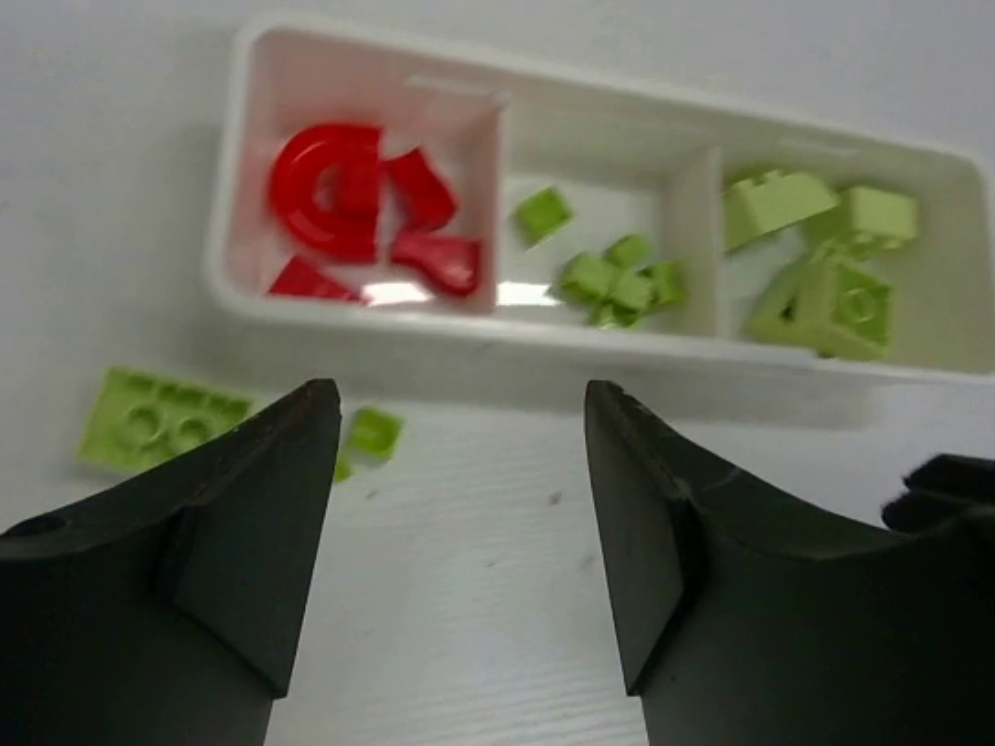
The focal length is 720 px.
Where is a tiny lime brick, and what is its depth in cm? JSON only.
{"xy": [542, 214], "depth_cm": 28.0}
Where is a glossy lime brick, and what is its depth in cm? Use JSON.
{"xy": [761, 205], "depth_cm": 28.9}
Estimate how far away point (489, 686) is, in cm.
25.6
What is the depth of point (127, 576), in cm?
6.3
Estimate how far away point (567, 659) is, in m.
0.266
